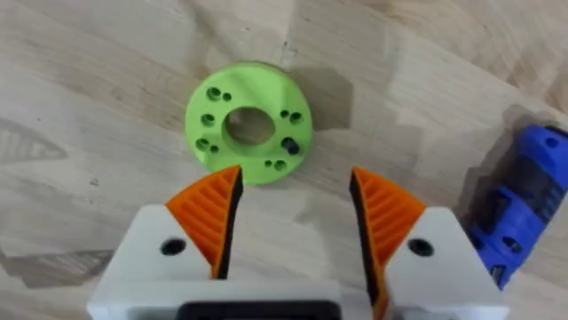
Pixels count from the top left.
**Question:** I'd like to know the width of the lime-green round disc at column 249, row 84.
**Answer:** 0.088 metres

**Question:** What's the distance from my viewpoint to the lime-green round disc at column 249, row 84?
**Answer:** 0.213 metres

